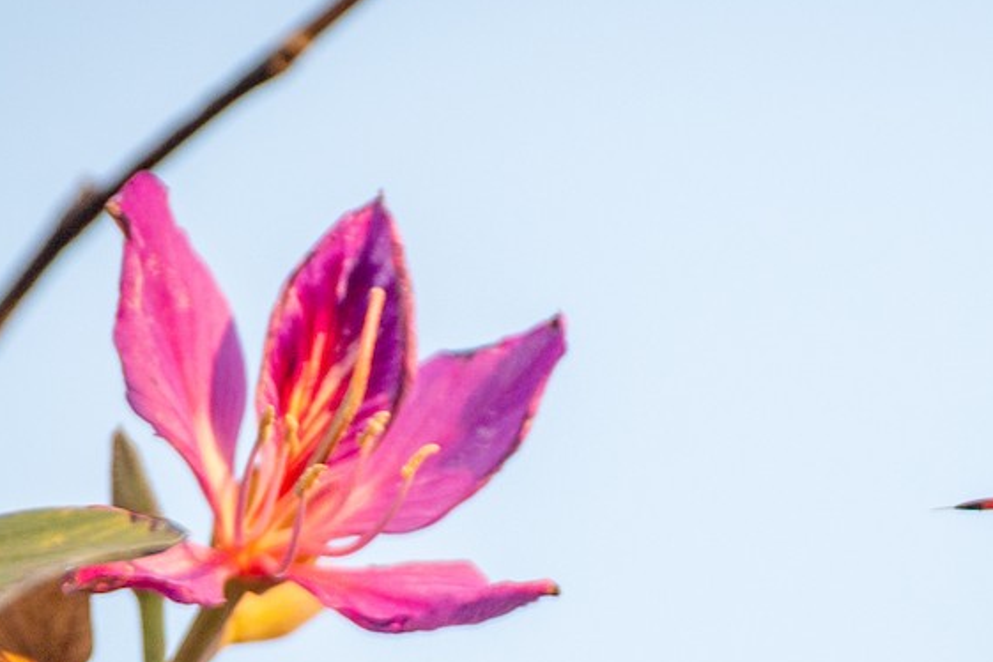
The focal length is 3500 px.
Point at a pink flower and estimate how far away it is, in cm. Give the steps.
Pixel: (315, 423)
Edges: (112, 211), (533, 599)
Size in pixels = √((533 − 112)² + (599 − 211)²) = 573 px
Physical size ≈ 8.1 cm
Distance from the camera = focal length × physical size ÷ size in pixels = 3500 × 8.1 ÷ 573 = 49.5 cm
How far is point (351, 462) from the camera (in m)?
0.500
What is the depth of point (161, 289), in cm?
48.3
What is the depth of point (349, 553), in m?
0.498
